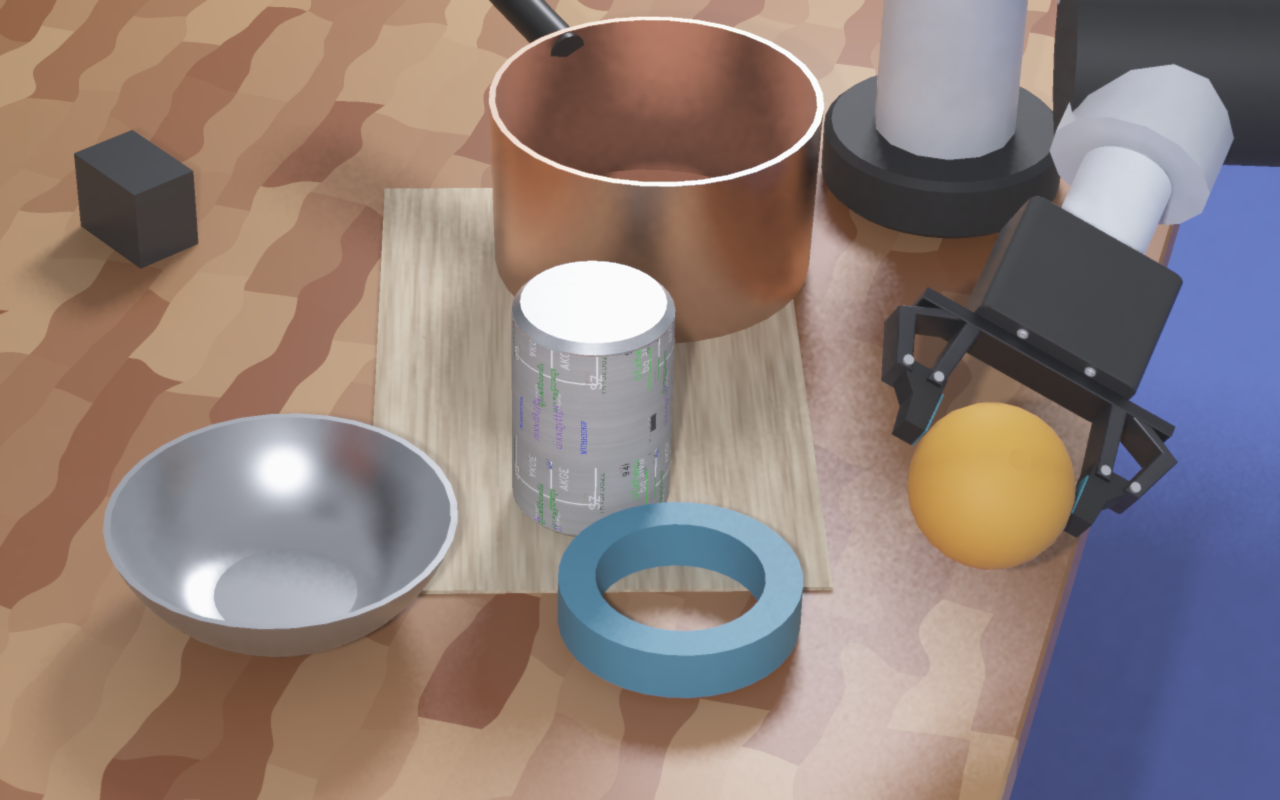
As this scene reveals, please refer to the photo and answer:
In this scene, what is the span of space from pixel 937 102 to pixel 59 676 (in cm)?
57.1

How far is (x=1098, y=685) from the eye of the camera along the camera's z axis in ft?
8.806

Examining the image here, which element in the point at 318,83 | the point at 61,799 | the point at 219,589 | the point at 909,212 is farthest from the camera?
the point at 318,83

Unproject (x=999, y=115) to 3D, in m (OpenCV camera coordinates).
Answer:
(0.191, -0.151, 1.707)

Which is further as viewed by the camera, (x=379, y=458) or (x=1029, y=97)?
(x=1029, y=97)

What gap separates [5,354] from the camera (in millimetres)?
1607

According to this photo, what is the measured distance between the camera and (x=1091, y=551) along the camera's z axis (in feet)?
9.290

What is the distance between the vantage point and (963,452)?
4.439ft

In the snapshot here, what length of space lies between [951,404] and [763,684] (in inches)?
9.29

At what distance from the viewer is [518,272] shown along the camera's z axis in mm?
1641

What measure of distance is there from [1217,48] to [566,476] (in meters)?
0.352

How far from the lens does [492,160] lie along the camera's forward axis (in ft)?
5.384

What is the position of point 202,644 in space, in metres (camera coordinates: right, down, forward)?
(-0.194, 0.108, 1.428)

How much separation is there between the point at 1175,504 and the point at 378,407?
1.453 metres

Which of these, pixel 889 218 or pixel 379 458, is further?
pixel 889 218

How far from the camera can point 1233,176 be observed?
3.352 m

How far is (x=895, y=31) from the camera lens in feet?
5.536
